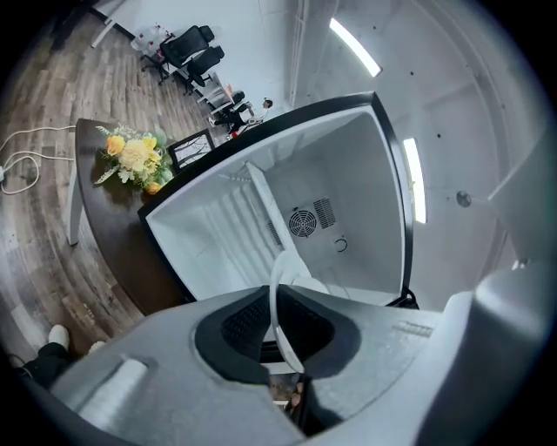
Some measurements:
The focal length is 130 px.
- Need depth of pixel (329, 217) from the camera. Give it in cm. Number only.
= 38.5
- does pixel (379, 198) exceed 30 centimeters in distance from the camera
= No
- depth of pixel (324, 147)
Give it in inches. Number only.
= 11.0
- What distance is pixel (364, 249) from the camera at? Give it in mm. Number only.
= 328
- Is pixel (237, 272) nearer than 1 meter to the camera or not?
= Yes
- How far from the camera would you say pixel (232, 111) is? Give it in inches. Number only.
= 121.6
